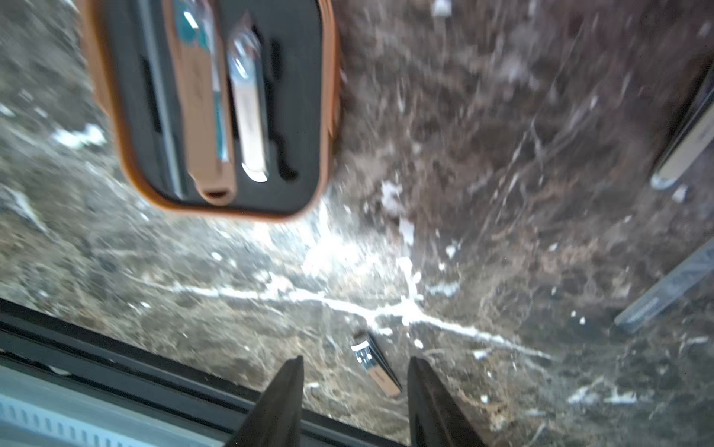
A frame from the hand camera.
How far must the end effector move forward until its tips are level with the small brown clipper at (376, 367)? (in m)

0.056 meters.

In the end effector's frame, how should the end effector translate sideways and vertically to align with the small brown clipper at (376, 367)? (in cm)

1.5 centimeters right; 7.4 centimeters down.

